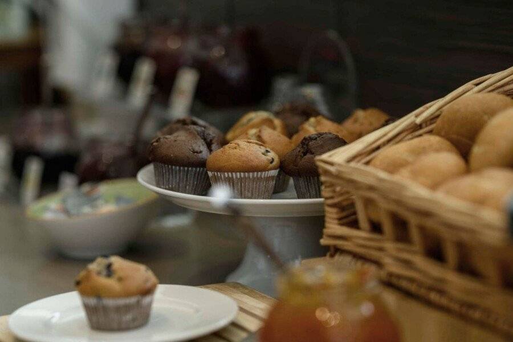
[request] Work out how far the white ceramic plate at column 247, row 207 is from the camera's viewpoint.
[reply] 125.4 centimetres
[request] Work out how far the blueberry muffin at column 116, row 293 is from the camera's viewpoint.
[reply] 109.4 centimetres
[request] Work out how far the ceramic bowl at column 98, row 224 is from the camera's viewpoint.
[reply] 161.8 centimetres
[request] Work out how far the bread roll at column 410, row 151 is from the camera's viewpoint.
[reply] 110.1 centimetres
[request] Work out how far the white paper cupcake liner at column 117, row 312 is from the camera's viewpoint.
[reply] 110.0 centimetres
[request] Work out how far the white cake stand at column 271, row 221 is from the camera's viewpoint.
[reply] 138.1 centimetres
